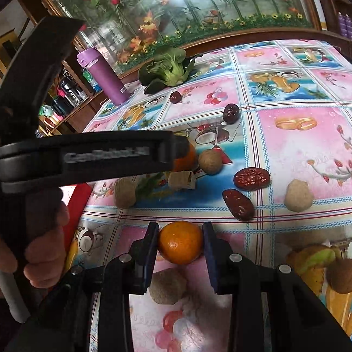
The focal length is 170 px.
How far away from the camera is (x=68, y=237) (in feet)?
0.616

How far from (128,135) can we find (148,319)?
13.4cm

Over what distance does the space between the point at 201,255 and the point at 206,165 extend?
0.077 m

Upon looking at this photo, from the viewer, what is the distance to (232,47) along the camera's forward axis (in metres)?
0.359

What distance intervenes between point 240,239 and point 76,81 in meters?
1.741

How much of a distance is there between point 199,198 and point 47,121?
2143 mm

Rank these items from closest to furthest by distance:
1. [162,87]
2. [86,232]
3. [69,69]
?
[86,232], [162,87], [69,69]

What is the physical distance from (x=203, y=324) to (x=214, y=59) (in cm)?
51.0

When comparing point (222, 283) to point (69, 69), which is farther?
point (69, 69)

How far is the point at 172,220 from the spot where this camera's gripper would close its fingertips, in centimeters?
1.9

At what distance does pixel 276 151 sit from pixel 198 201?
9.0 cm

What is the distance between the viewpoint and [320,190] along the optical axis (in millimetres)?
97

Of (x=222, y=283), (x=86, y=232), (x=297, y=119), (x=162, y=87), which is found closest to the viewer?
(x=222, y=283)

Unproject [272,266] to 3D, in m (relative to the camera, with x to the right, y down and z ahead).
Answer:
(0.065, 0.061, 0.086)

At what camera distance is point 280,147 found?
13.9 centimetres

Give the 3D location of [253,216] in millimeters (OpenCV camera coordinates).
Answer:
(55, 28, 108)

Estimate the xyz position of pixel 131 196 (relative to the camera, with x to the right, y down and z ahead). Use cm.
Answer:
(-4.7, 2.1, 16.9)

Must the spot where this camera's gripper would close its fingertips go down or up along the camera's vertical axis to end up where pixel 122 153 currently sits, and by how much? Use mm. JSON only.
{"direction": "up", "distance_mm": 52}

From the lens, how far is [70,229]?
0.634ft

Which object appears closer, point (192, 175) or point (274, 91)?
point (192, 175)

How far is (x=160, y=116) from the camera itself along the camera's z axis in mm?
281

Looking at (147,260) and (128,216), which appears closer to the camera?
(147,260)

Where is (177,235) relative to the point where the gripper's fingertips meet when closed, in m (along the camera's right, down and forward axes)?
(-0.004, -0.003, -0.023)

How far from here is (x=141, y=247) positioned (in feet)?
0.289

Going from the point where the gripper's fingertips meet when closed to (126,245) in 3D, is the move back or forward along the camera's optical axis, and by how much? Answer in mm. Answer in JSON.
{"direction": "forward", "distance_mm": 22}

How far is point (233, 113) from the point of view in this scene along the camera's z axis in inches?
6.91

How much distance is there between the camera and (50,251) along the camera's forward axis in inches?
2.96
